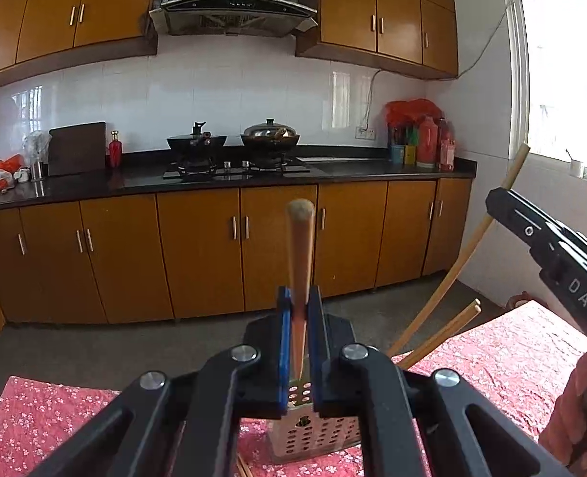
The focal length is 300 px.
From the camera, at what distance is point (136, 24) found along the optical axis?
102.7 cm

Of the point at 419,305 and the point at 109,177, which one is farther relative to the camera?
the point at 419,305

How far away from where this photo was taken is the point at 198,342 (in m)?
1.38

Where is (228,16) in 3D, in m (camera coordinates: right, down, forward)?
(-0.346, -1.150, 1.207)

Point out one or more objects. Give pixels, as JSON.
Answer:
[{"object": "chopstick", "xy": [300, 256]}]

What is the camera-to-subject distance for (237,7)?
1.10 metres

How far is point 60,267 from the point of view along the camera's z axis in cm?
114.2

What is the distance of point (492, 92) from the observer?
1.46m

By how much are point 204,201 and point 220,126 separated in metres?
0.67

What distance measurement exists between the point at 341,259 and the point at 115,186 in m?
1.23

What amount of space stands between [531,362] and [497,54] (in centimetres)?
191.4

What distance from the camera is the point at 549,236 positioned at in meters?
0.11

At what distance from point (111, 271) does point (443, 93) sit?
8.217ft

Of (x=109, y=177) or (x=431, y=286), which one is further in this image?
(x=431, y=286)

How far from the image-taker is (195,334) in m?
1.43

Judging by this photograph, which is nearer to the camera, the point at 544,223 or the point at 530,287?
the point at 544,223

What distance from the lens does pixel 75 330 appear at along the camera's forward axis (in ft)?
4.20

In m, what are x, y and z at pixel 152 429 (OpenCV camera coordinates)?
(-0.032, 0.044, 0.052)
